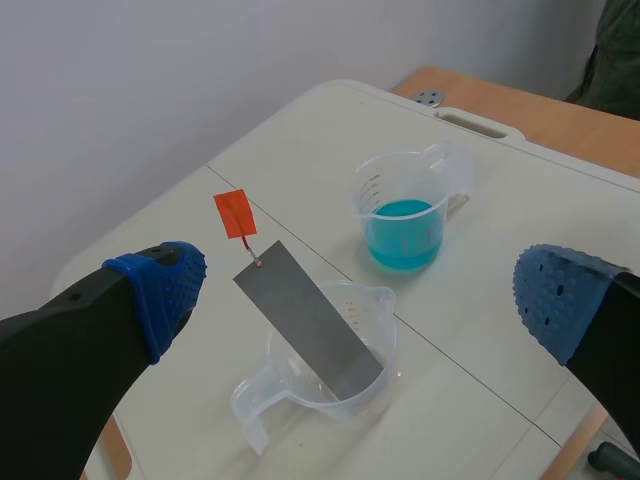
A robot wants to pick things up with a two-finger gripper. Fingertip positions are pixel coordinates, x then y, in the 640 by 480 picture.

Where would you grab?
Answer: [[244, 264], [254, 214]]

